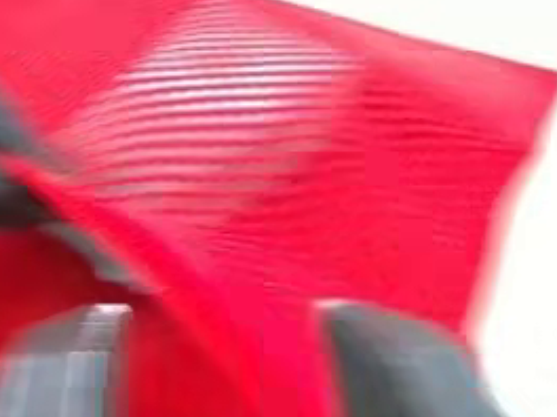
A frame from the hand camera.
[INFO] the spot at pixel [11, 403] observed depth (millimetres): 65
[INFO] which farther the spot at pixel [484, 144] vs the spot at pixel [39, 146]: spot at pixel [484, 144]
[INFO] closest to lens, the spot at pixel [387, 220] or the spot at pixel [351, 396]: spot at pixel [351, 396]
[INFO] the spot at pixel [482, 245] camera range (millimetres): 177
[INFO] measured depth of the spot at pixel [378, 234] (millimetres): 169
